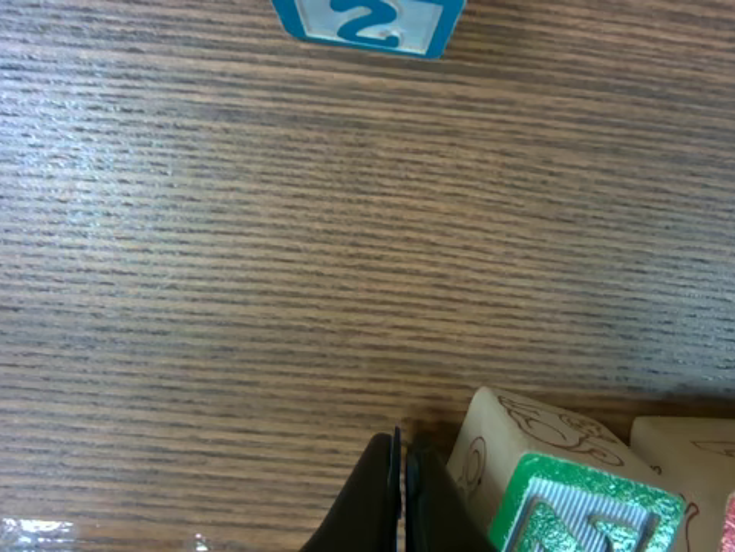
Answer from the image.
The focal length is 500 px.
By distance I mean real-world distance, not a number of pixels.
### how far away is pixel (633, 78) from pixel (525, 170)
As the crow flies, pixel (525, 170) to pixel (633, 78) is 28mm.

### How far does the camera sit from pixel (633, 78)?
The range from the camera to pixel (633, 78) is 96mm.

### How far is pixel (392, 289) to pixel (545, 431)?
From pixel (392, 289) to pixel (545, 431) it is 40mm.

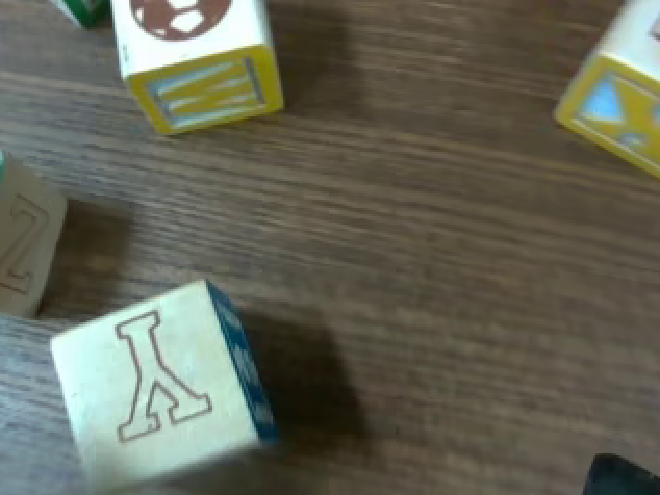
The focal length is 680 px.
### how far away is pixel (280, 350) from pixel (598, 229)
As the crow flies, pixel (598, 229) to pixel (280, 350) is 70mm.

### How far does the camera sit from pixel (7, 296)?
The range from the camera to pixel (7, 296) is 133mm.

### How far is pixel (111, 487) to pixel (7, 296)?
From pixel (111, 487) to pixel (7, 296) it is 49mm.

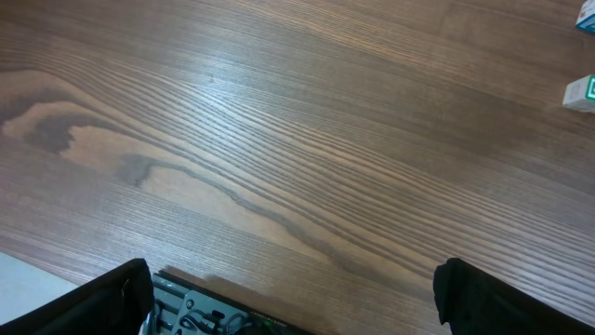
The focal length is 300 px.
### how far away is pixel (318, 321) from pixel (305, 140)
As the crow flies, pixel (305, 140) to pixel (318, 321) is 220mm.

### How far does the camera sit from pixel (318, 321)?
The range from the camera to pixel (318, 321) is 361mm.

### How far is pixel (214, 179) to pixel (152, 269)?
From pixel (214, 179) to pixel (152, 269) it is 137mm.

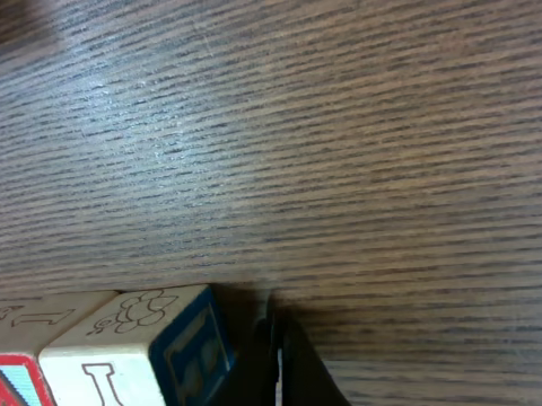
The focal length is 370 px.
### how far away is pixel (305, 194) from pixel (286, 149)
As the crow flies, pixel (286, 149) to pixel (305, 194) is 11mm.

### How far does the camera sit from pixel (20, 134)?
The range from the camera to pixel (20, 134) is 105mm.

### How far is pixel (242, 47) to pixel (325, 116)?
From pixel (242, 47) to pixel (325, 116) it is 24mm.

